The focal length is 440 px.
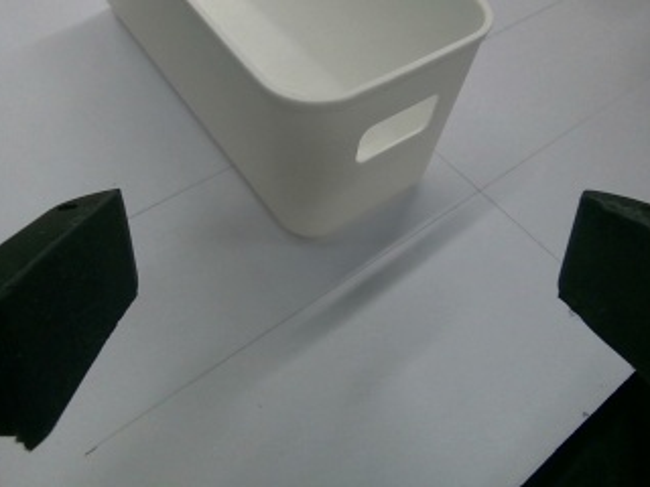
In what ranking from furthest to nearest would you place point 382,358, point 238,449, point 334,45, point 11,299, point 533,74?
point 533,74, point 334,45, point 382,358, point 238,449, point 11,299

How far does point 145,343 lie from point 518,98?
10.26 inches

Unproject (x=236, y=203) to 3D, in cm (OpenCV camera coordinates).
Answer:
(-4.7, -2.1, 23.3)

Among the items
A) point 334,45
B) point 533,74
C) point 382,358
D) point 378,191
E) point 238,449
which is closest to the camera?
point 238,449

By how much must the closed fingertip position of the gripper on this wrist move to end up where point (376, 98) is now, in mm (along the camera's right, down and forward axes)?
(14, -44, 39)

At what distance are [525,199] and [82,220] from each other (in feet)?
0.73

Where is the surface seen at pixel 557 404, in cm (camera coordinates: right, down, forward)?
(9.7, 6.8, 18.5)

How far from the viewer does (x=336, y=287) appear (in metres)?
0.21

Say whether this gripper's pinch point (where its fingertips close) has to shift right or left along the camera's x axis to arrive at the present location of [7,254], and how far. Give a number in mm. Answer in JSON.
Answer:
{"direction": "left", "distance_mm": 52}

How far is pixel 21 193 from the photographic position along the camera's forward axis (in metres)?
0.23

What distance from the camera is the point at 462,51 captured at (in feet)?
0.52

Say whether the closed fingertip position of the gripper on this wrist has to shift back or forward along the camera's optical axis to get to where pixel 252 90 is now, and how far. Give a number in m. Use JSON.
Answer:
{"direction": "forward", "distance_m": 0.045}

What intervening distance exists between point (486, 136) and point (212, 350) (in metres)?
0.20

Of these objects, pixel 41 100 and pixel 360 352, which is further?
pixel 41 100

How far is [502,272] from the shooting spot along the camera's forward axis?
0.22m

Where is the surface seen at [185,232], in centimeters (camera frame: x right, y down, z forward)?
(-7.1, -0.6, 22.3)

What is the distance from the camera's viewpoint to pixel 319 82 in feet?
0.92

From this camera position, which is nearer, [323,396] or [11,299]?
[11,299]

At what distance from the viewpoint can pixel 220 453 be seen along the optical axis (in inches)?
6.73

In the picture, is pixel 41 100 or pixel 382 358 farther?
pixel 41 100

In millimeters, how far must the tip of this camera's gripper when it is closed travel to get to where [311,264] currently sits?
109

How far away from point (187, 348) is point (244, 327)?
0.03 m

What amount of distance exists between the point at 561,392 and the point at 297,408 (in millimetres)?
112

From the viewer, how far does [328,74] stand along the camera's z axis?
0.920ft

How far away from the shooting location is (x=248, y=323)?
7.83 inches

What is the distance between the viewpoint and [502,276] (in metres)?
0.21

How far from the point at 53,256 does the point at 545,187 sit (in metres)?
0.24
